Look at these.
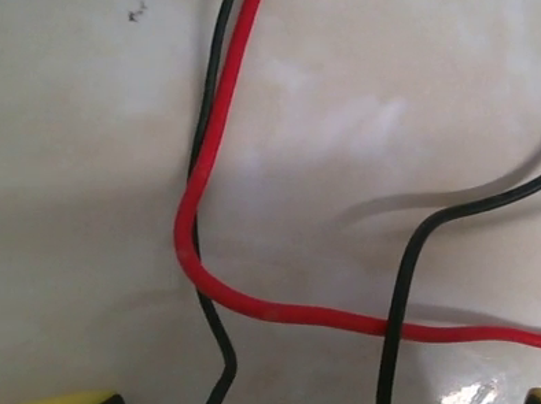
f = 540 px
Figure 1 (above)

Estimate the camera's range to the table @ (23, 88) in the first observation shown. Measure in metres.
0.093 m
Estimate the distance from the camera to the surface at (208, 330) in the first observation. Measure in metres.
0.097 m
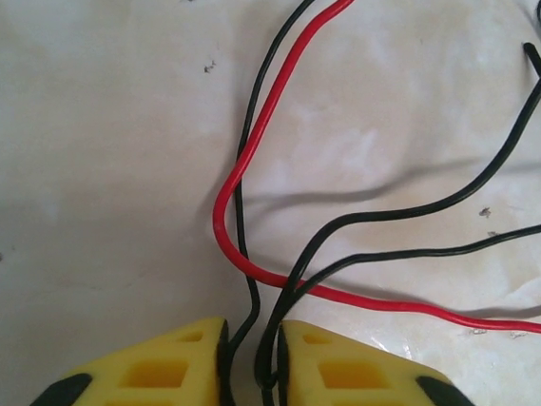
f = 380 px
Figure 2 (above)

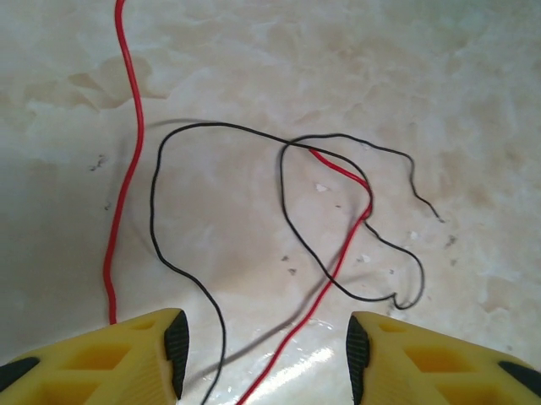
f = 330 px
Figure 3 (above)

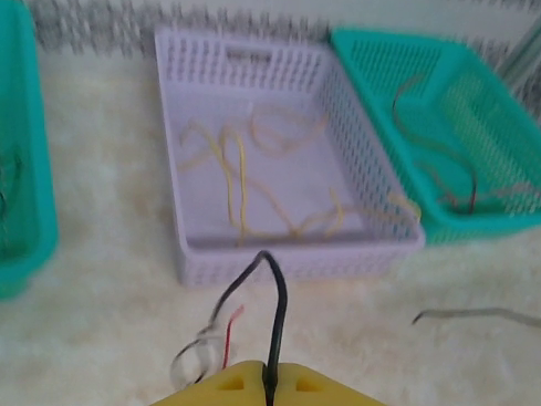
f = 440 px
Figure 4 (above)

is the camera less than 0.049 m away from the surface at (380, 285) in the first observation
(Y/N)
N
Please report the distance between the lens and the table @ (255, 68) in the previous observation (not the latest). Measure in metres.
0.203 m
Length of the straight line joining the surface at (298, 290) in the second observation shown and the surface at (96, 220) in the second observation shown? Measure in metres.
0.053 m
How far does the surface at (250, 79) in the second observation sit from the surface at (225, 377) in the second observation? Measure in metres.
0.075 m
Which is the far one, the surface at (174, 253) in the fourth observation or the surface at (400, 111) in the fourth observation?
the surface at (400, 111) in the fourth observation
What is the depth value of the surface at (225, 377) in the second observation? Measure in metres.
0.083 m
